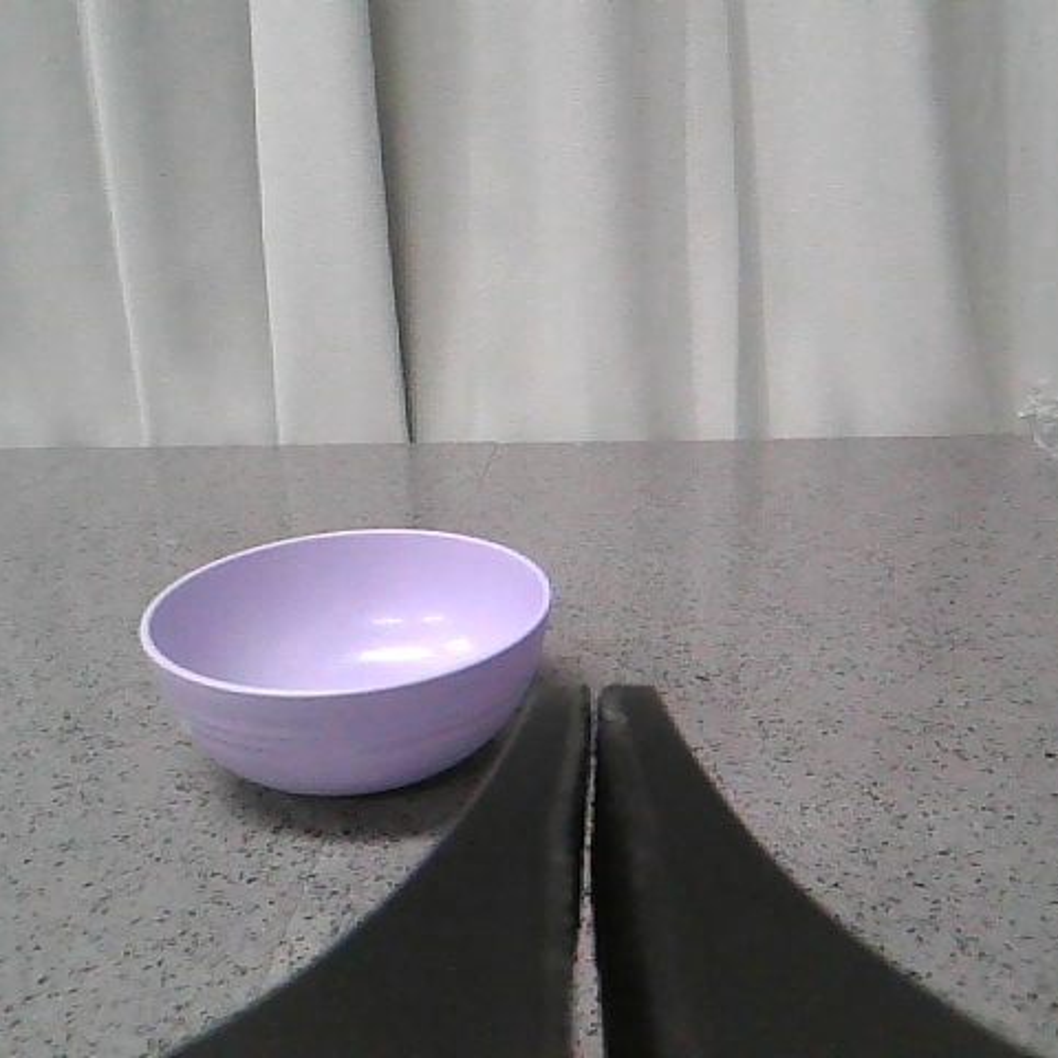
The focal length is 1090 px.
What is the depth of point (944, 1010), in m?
0.064
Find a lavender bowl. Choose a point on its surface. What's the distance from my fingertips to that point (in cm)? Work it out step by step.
Where the fingertips would meet: pixel (595, 773), depth ≈ 12.0 cm
Lavender bowl: pixel (336, 662), depth ≈ 41.2 cm
Forward = object depth - fingertip depth = 41.2 - 12.0 = 29.2 cm
Right of the fingertips ≈ -9.7 cm
Down from the fingertips ≈ 3.1 cm
Straight-line distance = √(forward² + right² + down²) = √(29.2² + (-9.7)² + 3.1²) = 30.9 cm
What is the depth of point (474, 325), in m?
0.777
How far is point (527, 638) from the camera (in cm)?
34.3
